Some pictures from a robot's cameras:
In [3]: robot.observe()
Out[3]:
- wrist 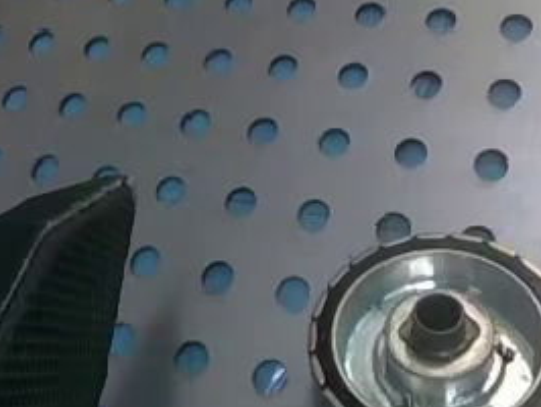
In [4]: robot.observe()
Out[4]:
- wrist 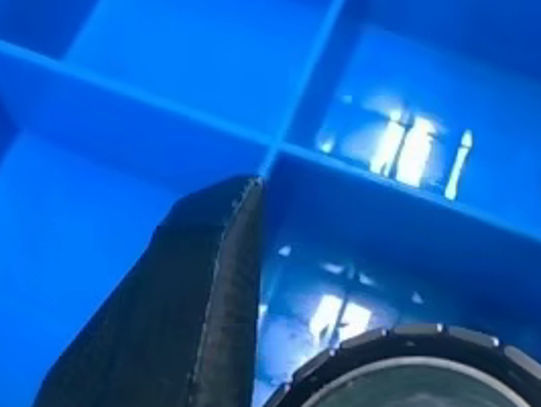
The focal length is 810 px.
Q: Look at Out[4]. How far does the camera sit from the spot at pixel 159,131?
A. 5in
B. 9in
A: A
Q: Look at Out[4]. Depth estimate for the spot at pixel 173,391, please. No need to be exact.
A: 3in.
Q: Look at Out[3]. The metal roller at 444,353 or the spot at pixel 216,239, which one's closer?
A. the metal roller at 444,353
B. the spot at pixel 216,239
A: A
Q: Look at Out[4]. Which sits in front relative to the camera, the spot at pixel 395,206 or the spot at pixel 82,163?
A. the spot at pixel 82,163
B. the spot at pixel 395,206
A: B
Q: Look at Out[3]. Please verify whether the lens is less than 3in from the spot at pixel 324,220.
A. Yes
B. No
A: B
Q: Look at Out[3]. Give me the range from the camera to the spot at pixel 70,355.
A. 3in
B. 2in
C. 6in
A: A
